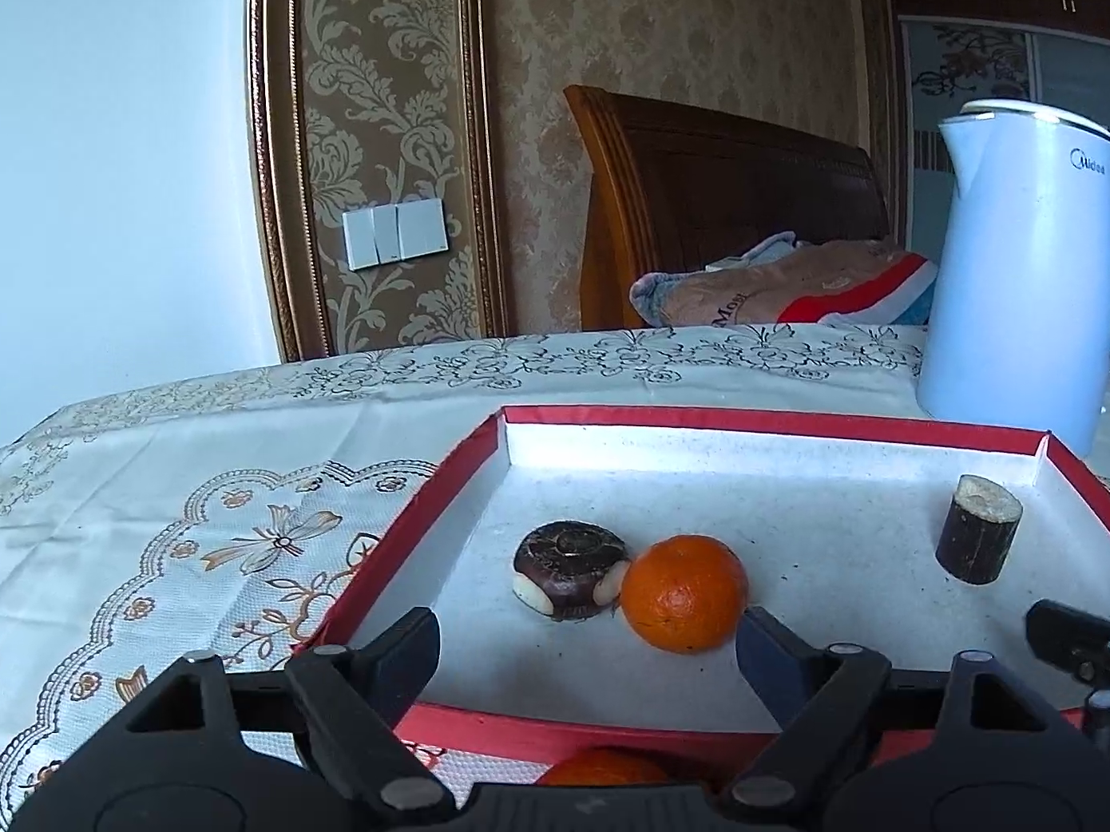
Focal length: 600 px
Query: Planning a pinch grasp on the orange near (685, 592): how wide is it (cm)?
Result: 4.3 cm
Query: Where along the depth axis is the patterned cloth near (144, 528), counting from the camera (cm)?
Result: Looks like 28.5 cm.
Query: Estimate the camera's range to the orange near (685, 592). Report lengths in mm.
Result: It's about 188 mm away.
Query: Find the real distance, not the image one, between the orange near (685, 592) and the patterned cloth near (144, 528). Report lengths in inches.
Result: Roughly 12.3 in in a straight line.
